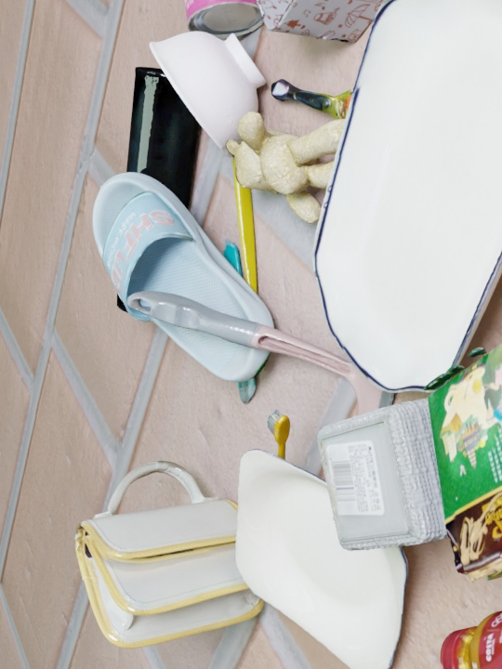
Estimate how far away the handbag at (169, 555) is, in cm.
78.1
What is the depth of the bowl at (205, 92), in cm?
73.7
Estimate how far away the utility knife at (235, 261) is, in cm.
79.8
